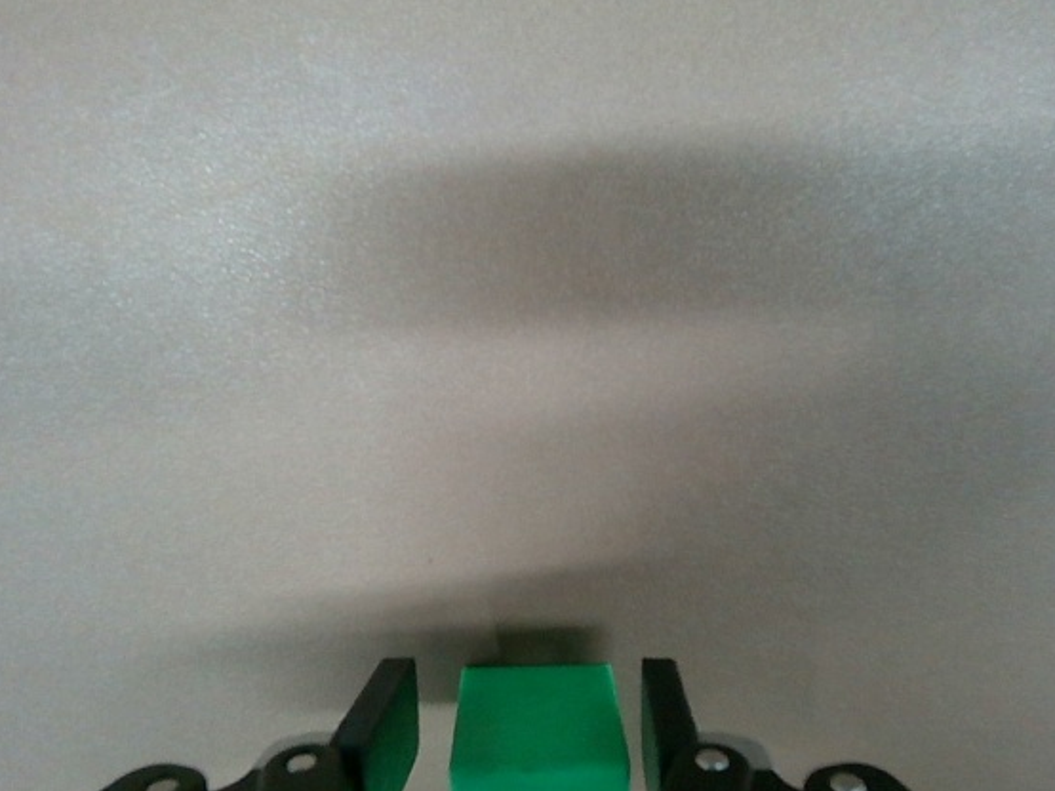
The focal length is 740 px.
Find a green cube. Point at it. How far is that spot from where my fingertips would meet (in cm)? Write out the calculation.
Where the fingertips would meet: pixel (526, 729), depth ≈ 16.4 cm
Green cube: pixel (539, 767), depth ≈ 13.9 cm
Ahead = object depth - fingertip depth = 13.9 - 16.4 = -2.5 cm
Right of the fingertips ≈ 0.4 cm
Down from the fingertips ≈ -0.2 cm
Total distance = √(ahead² + right² + down²) = √((-2.5)² + 0.4² + (-0.2)²) = 2.5 cm
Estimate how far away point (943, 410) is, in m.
0.155
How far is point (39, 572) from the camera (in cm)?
15.5
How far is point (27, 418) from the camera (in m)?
0.146
